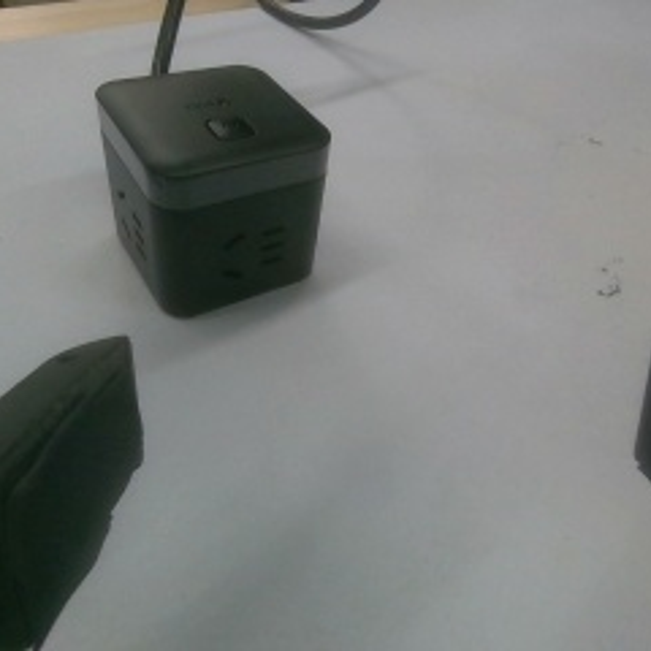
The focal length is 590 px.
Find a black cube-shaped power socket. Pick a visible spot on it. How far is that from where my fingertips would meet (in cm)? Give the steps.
Where the fingertips would meet: at (381, 364), depth ≈ 11.4 cm
Black cube-shaped power socket: at (218, 145), depth ≈ 17.1 cm
Forward = object depth - fingertip depth = 17.1 - 11.4 = 5.7 cm
Right of the fingertips ≈ -4.2 cm
Down from the fingertips ≈ -6.0 cm
Total distance = √(forward² + right² + down²) = √(5.7² + (-4.2)² + (-6.0)²) = 9.3 cm
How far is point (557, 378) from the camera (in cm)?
20.4
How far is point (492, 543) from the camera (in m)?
0.16
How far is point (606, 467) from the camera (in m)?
0.18
